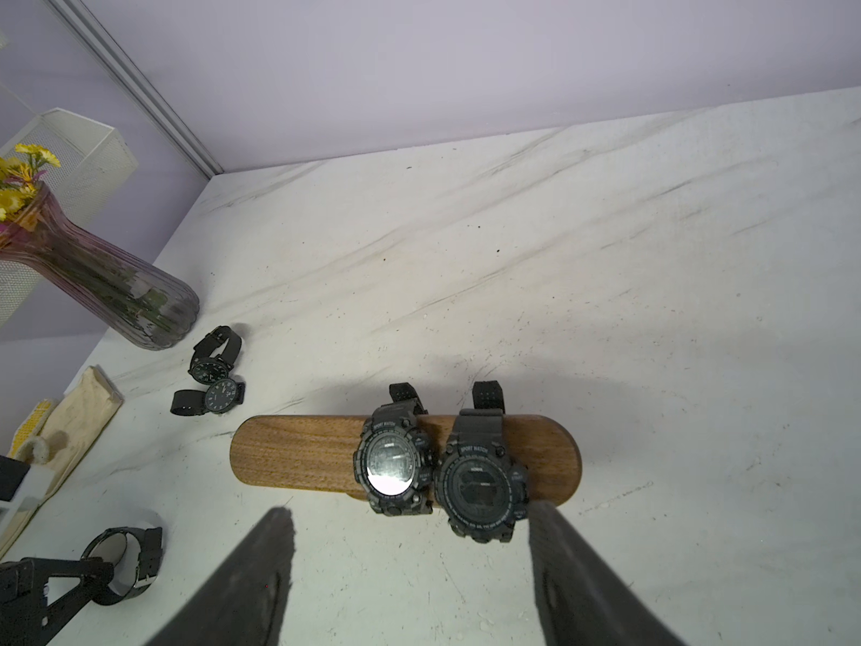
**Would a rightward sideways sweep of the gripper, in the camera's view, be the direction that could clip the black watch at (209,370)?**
no

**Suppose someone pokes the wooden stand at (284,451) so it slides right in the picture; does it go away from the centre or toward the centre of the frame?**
toward the centre

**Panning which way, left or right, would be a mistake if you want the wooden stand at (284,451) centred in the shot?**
right

